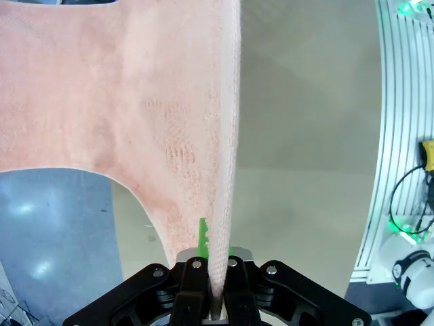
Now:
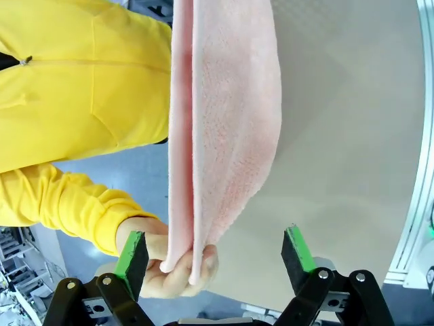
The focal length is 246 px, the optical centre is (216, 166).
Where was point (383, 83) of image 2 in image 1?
[336, 74]
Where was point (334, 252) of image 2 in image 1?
[292, 261]
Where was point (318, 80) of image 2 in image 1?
[262, 73]
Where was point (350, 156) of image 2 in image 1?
[302, 156]
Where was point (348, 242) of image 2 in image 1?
[307, 248]
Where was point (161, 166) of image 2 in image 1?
[94, 178]
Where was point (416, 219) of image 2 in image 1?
[374, 215]
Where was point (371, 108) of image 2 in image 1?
[324, 102]
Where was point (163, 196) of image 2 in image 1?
[99, 210]
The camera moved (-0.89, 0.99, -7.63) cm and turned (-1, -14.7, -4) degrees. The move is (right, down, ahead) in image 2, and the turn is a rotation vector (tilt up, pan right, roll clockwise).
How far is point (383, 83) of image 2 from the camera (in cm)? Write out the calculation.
In image 1: (336, 74)
Lens distortion: too large to triangulate
Depth by eye ≈ 42.1 cm
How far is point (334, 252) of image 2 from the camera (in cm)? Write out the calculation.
In image 1: (292, 261)
Lens distortion: too large to triangulate
Depth by eye ≈ 53.7 cm
